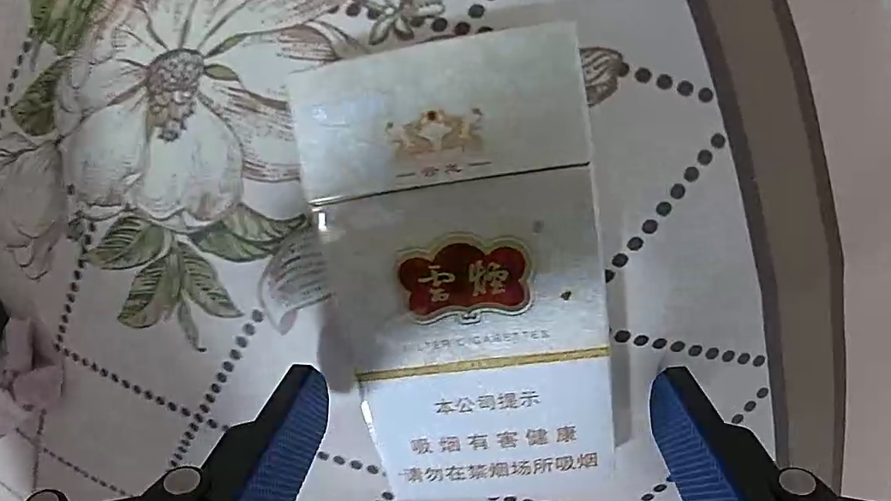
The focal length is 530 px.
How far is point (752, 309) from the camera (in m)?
0.16
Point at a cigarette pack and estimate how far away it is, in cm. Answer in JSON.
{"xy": [475, 253], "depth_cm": 14.7}
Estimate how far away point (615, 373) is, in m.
0.17
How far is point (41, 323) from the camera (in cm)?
18.3
